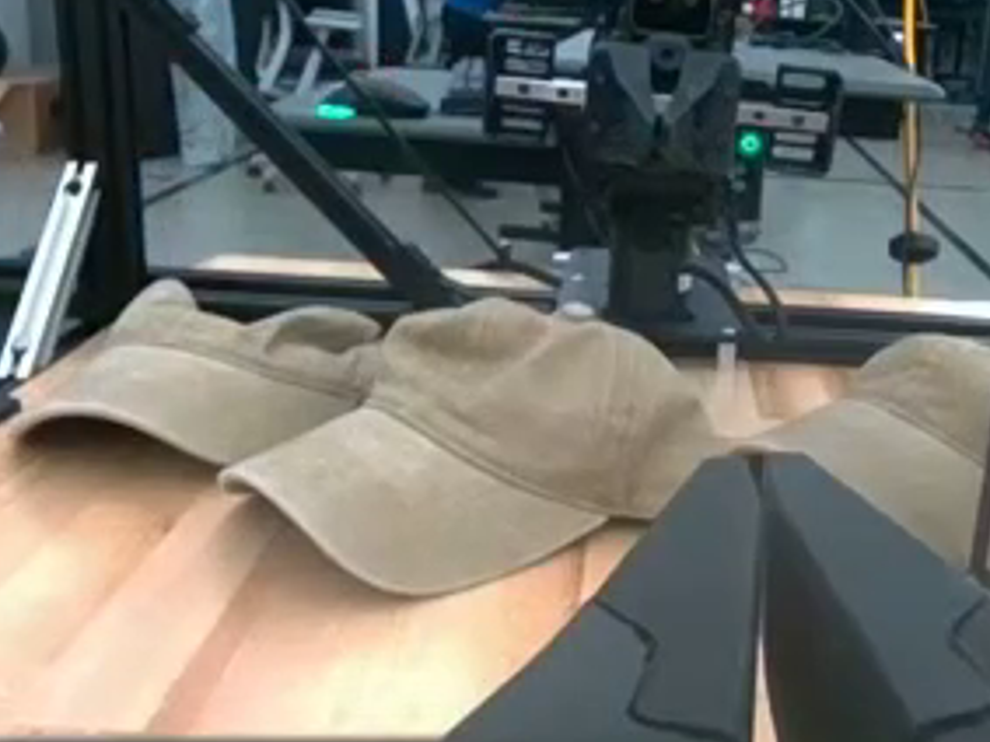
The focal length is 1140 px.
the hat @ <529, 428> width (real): 0.19 m.
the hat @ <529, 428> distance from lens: 0.54 m.
